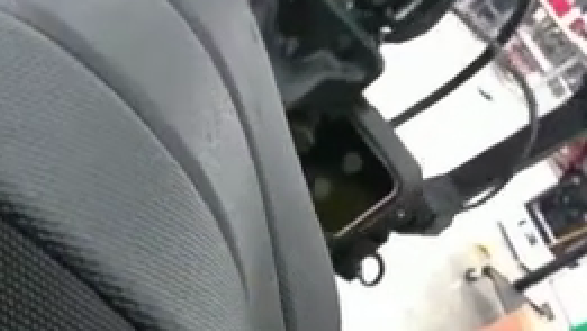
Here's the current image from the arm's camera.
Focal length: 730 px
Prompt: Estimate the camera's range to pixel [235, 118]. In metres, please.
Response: The estimated depth of pixel [235, 118] from the camera is 0.125m.

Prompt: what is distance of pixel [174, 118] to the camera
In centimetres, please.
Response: From the lens, pixel [174, 118] is about 10.4cm away.

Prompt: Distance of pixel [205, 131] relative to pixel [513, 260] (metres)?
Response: The real-world distance between pixel [513, 260] and pixel [205, 131] is approximately 4.673m.

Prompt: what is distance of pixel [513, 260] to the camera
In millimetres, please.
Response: Relative to the camera, pixel [513, 260] sits at a depth of 4561mm.

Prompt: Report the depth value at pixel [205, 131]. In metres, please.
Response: Relative to the camera, pixel [205, 131] sits at a depth of 0.111m.

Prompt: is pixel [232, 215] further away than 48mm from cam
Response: Yes

